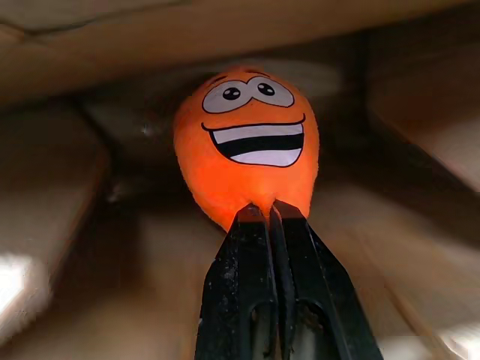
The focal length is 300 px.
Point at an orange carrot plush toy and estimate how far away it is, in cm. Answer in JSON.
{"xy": [245, 133], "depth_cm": 11.3}
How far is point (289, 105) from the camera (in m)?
0.12
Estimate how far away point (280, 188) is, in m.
0.10
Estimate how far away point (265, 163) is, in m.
0.11
